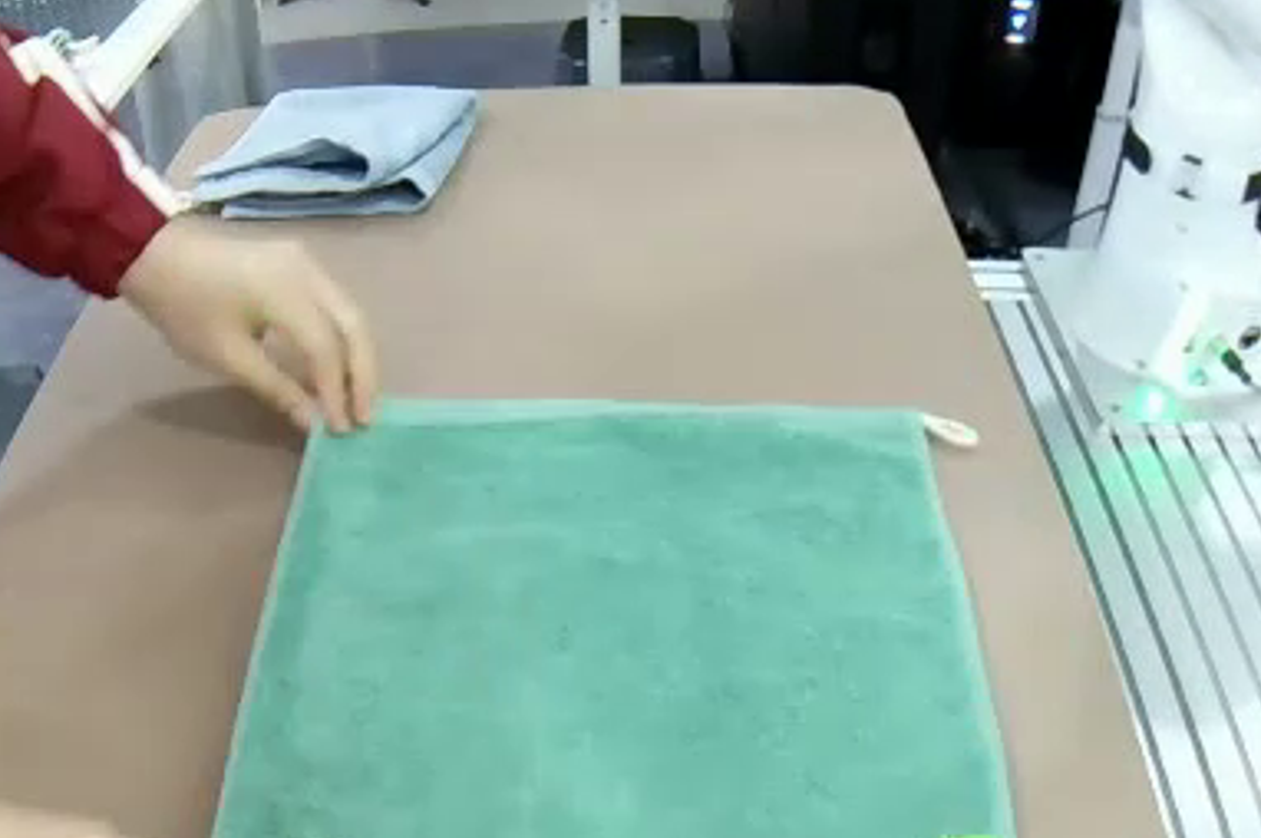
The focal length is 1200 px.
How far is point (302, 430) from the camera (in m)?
0.65
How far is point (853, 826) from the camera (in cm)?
47.5
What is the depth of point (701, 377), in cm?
67.7
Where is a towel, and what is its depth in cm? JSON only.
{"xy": [328, 150], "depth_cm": 81.3}
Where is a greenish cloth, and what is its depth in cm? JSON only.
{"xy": [622, 677], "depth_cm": 53.0}
